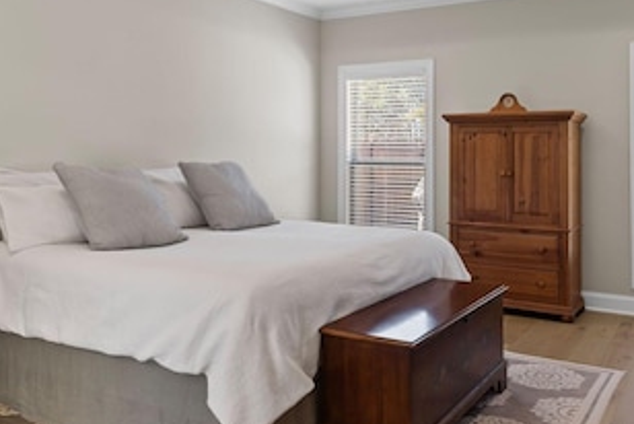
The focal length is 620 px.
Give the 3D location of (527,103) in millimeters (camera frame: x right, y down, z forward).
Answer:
(1750, -898, 5008)

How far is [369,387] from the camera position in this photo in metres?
2.46

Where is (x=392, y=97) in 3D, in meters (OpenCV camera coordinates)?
(0.72, -1.08, 5.77)

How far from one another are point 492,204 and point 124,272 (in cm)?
306

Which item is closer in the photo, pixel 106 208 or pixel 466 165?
pixel 106 208

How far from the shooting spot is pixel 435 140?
5.53m

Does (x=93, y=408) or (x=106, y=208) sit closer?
(x=93, y=408)

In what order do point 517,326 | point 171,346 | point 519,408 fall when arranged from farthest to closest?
point 517,326 → point 519,408 → point 171,346

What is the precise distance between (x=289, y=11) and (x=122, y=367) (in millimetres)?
3962

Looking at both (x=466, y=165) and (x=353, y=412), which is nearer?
(x=353, y=412)

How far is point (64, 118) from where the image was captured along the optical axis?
155 inches

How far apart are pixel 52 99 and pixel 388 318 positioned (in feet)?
8.20

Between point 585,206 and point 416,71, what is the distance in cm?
188

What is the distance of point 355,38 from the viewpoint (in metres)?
5.91

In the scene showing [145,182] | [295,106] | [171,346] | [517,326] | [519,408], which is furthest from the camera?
[295,106]

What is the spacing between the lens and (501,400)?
10.3 ft

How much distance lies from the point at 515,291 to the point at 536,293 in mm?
156

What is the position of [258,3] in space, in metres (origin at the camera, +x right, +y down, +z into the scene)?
(-0.51, -1.83, 5.35)

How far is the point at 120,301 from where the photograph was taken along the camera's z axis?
2.66 m

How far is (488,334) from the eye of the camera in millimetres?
3062

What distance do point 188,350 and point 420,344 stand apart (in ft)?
2.84

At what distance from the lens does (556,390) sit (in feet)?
10.7

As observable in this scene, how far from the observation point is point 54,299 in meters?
2.89
